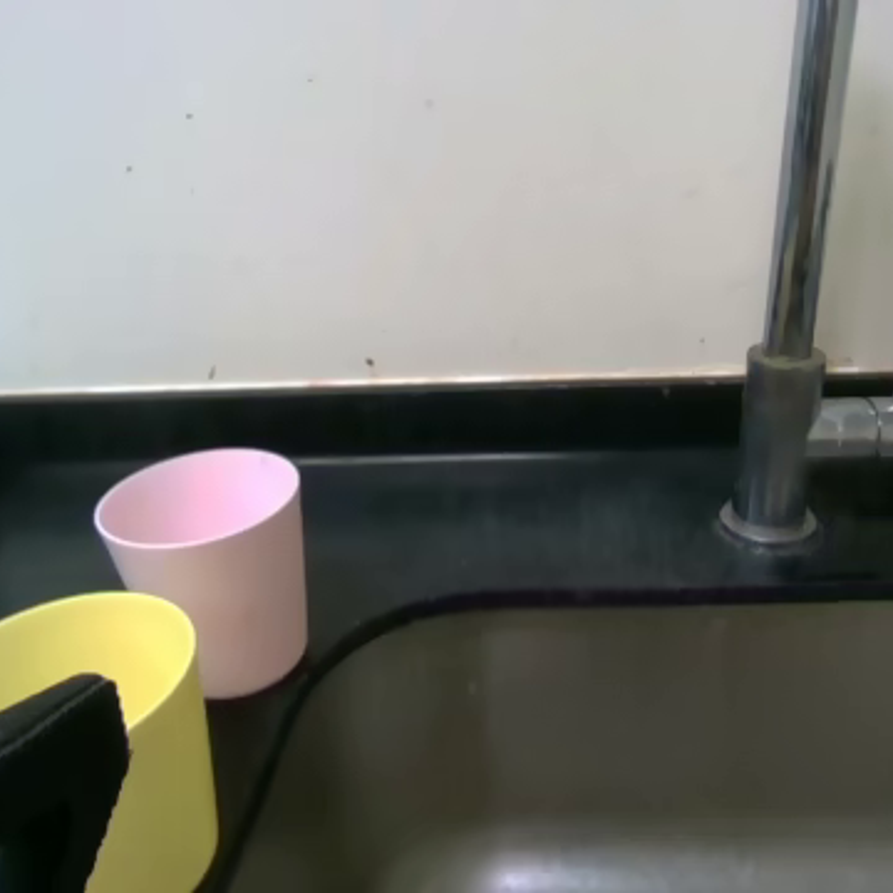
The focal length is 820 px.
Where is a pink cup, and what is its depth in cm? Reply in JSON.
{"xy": [199, 519], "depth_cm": 34.3}
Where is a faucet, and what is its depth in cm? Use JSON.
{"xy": [799, 425], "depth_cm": 38.5}
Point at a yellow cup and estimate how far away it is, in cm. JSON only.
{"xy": [115, 633], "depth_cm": 25.9}
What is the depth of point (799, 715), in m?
0.364
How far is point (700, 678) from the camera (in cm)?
36.5
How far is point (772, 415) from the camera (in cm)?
38.5
